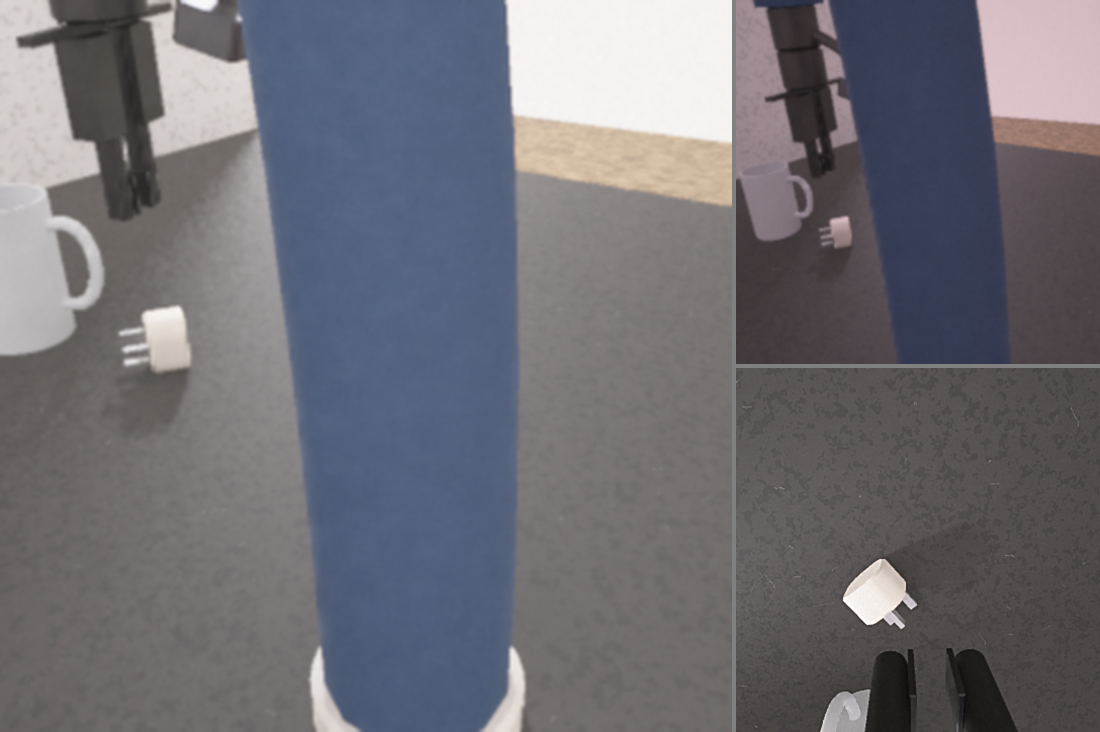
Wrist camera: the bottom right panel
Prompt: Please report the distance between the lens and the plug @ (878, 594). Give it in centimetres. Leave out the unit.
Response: 20.7

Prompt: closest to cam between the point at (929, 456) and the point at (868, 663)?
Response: point at (929, 456)

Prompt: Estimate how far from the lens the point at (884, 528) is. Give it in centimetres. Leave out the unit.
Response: 23.7

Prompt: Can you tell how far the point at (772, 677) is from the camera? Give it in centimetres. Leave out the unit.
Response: 27.2

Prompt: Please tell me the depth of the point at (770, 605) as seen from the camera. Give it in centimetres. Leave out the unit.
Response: 25.3

